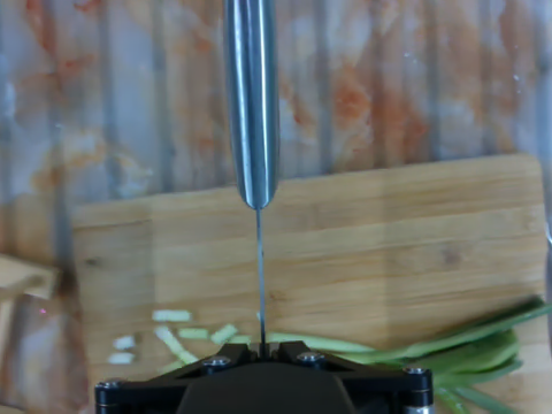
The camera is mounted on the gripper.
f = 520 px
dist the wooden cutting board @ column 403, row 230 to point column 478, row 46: 15 centimeters
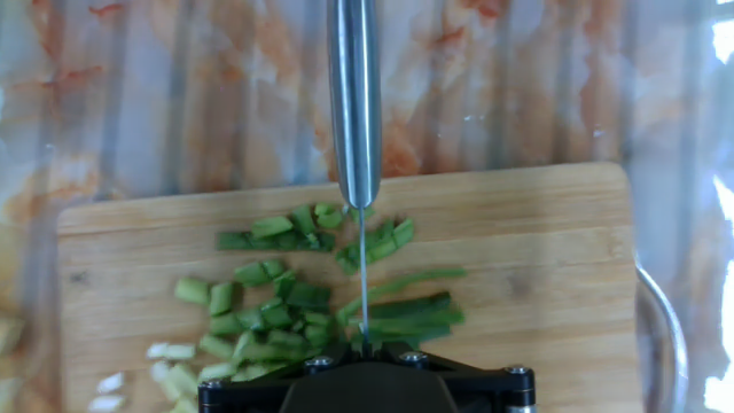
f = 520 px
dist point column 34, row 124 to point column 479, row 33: 28 centimeters
